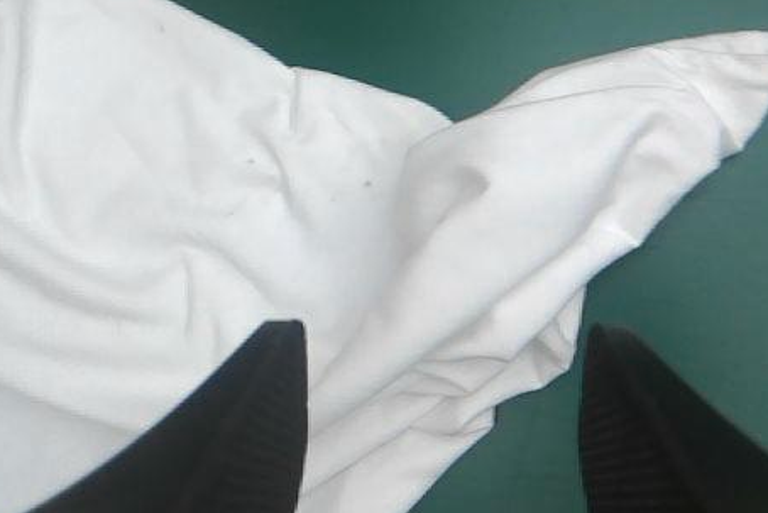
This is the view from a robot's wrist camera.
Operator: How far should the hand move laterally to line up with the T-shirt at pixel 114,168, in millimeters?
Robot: Probably 148 millimeters left.
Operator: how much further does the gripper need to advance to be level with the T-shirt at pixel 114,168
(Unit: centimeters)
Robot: The T-shirt at pixel 114,168 is 25.4 centimeters ahead.
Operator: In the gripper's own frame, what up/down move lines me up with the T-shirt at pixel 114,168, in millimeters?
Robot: It's 65 millimeters down.
